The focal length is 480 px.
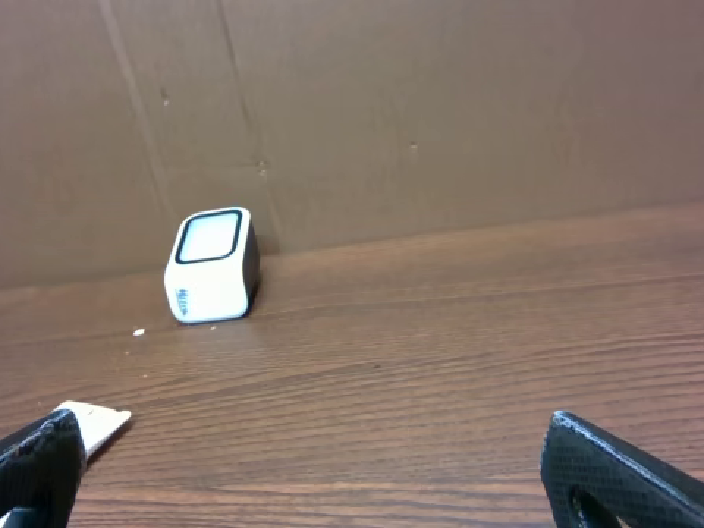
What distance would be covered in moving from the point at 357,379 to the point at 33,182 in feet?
1.83

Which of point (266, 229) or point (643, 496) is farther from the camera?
point (266, 229)

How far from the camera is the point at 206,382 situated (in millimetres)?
423

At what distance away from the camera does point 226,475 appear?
0.32m

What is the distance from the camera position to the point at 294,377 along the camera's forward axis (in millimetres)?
413

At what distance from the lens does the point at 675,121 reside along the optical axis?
57.1 cm

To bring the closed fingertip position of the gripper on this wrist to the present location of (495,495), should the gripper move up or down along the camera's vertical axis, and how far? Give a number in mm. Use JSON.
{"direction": "down", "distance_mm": 102}

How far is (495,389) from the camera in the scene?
36.6 cm

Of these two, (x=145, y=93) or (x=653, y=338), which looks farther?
(x=145, y=93)

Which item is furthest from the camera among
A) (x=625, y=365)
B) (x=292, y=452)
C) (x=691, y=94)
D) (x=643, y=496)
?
(x=691, y=94)

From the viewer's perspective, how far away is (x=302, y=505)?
0.30m

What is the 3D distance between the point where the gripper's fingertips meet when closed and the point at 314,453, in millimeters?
259

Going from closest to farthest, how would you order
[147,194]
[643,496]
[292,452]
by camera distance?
[643,496] < [292,452] < [147,194]

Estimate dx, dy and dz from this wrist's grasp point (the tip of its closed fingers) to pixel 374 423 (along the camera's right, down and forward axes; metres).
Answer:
(0.025, 0.082, 0.257)

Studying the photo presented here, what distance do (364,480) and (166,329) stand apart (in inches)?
12.24

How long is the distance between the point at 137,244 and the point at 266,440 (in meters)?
0.44

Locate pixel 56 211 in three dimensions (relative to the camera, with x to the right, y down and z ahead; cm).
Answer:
(-43.2, -7.6, 65.6)

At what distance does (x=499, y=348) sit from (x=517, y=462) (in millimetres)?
119

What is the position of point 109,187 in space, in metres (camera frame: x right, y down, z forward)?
(-0.340, -0.108, 0.636)

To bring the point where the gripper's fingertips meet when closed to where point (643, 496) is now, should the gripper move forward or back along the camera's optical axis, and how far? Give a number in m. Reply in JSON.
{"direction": "back", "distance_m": 0.024}

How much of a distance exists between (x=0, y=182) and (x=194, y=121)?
1.036ft

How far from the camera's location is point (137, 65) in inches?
22.28

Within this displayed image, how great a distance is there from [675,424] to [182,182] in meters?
0.57

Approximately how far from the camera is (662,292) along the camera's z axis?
1.466ft

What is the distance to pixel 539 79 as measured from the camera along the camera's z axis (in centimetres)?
55.8

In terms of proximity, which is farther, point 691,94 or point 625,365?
point 691,94

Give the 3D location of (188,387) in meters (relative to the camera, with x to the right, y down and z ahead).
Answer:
(-0.148, 0.112, 0.418)
